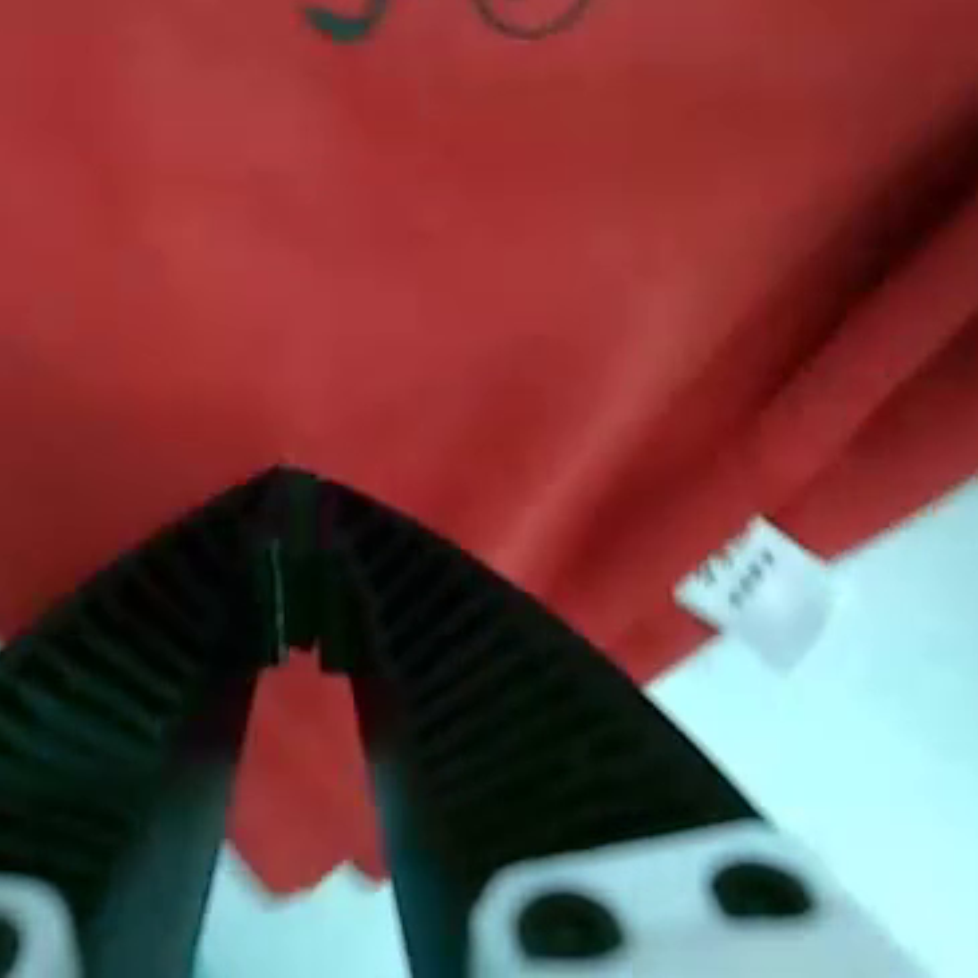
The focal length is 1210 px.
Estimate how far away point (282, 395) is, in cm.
14.0
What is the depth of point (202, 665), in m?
0.099
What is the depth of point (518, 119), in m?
0.129
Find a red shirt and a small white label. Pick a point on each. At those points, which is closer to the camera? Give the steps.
Red shirt: pixel (403, 175), depth ≈ 13.2 cm
Small white label: pixel (756, 590), depth ≈ 15.3 cm
Comparison: 13.2 < 15.3
Closer: red shirt
